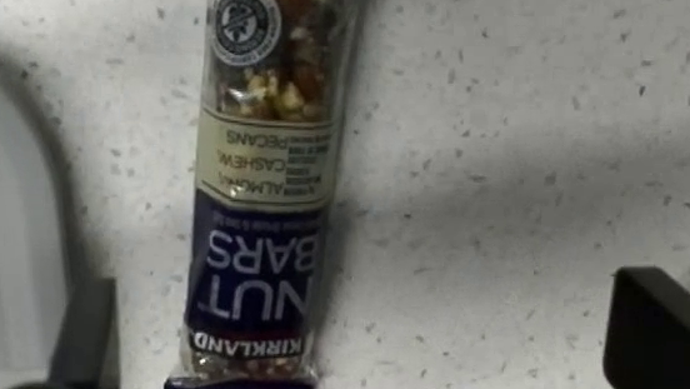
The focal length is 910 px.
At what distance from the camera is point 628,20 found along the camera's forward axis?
25.4cm

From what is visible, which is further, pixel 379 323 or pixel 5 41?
pixel 379 323

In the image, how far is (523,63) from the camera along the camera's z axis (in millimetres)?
252

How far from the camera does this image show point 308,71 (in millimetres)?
222

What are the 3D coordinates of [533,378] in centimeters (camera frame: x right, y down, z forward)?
(5.6, 5.6, 29.0)

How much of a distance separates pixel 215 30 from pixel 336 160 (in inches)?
2.11

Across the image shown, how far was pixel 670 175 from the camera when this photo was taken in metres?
0.273

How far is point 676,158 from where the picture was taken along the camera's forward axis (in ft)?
0.891

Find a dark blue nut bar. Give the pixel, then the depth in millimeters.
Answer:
[265, 168], 227 millimeters

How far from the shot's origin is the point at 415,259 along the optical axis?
0.878 ft

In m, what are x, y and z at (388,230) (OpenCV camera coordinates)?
(0.011, 0.010, 0.262)

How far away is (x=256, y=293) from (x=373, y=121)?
5.5 cm

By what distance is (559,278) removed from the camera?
27.9cm

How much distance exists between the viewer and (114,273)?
25.1 centimetres

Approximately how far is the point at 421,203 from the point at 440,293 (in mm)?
29

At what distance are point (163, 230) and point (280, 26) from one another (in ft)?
0.226

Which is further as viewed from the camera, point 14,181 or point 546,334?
point 546,334

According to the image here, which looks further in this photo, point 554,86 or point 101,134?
point 554,86
